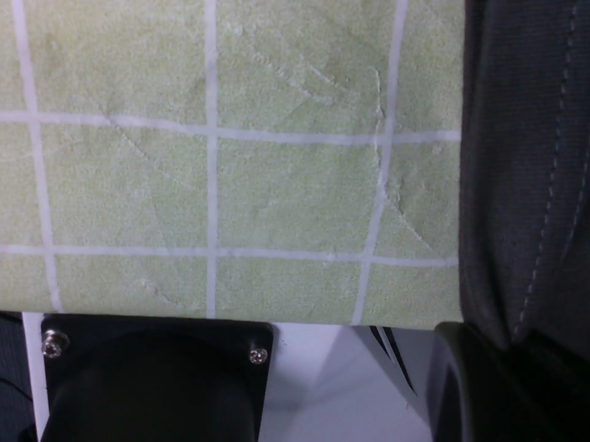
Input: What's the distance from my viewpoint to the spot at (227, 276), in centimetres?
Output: 17.5 centimeters.
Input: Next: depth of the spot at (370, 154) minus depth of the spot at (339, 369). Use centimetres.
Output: -4.9 centimeters.
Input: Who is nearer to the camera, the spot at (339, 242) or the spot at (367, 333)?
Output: The spot at (339, 242).
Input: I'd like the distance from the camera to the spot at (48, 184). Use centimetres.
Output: 15.5 centimeters.
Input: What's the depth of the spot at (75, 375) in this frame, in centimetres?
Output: 17.2 centimeters.
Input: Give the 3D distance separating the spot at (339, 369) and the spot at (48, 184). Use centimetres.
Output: 12.1 centimeters.
